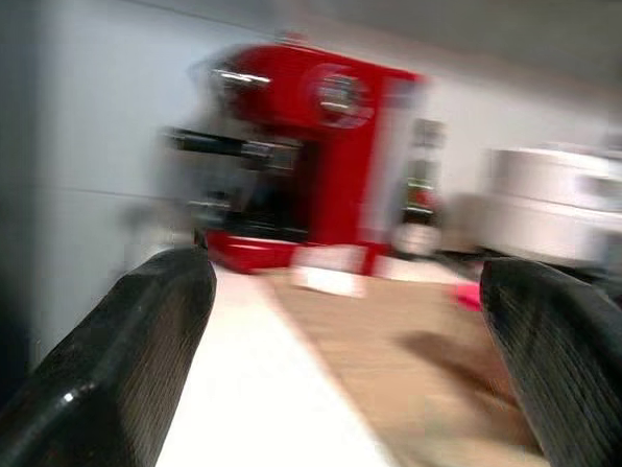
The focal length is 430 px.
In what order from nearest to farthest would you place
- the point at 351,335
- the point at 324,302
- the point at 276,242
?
1. the point at 351,335
2. the point at 324,302
3. the point at 276,242

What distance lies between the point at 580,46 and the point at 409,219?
22.86 inches

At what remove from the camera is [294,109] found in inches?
18.97

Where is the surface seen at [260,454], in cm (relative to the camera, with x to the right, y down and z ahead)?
(-2.6, 11.4, 21.9)

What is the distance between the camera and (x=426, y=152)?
0.726 m

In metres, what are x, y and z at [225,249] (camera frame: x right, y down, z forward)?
(-0.102, 0.019, 0.508)

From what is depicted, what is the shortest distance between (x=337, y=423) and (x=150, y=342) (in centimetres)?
21.8

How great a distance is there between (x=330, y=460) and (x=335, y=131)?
0.374 meters

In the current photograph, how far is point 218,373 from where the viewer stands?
0.289 m

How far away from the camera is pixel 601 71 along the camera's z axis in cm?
91.5

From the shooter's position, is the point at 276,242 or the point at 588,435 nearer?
the point at 588,435

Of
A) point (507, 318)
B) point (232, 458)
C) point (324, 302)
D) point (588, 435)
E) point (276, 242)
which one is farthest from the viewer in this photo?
point (276, 242)

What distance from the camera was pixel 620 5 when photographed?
0.889 m

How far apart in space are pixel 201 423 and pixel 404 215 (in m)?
0.542

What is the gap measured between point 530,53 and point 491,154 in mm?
218

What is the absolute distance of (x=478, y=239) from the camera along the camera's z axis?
0.732m

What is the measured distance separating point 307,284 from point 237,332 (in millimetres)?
144

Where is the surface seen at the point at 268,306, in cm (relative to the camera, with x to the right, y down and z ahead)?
(-4.2, 7.3, 42.3)

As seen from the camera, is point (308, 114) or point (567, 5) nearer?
point (308, 114)

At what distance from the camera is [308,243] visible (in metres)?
0.533

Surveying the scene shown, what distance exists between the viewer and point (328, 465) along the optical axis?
0.220 m

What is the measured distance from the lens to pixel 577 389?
2.61 inches

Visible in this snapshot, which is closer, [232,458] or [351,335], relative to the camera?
[232,458]
